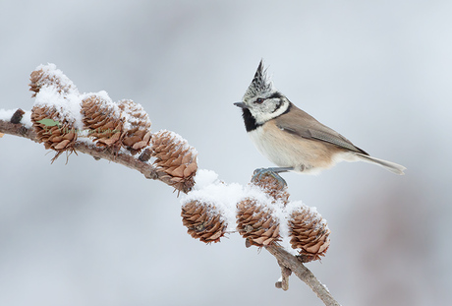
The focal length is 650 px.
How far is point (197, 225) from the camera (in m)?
0.364
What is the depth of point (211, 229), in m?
0.362
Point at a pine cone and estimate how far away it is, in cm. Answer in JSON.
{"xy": [175, 159], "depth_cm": 38.6}
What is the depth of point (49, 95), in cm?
38.3
